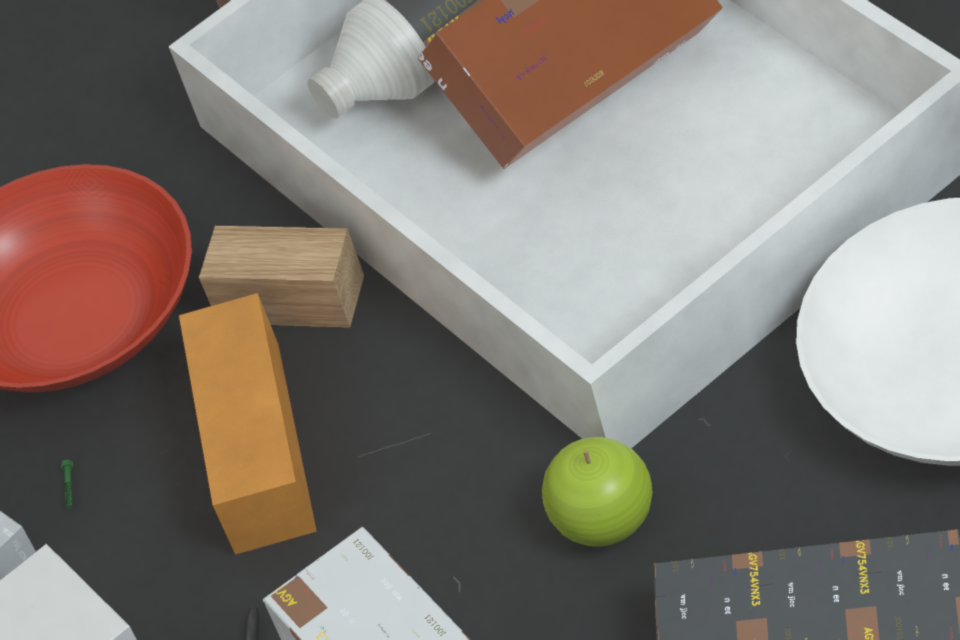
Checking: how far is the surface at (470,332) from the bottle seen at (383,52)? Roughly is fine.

About 0.2 metres, straight-line.

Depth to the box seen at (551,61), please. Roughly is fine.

Somewhere near 1.8 metres.

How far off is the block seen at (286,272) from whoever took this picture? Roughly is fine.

Estimated at 1.8 metres.

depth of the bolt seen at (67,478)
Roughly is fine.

Roughly 1.8 metres from the viewpoint.

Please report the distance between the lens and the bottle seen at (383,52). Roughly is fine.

Maybe 1.9 metres.

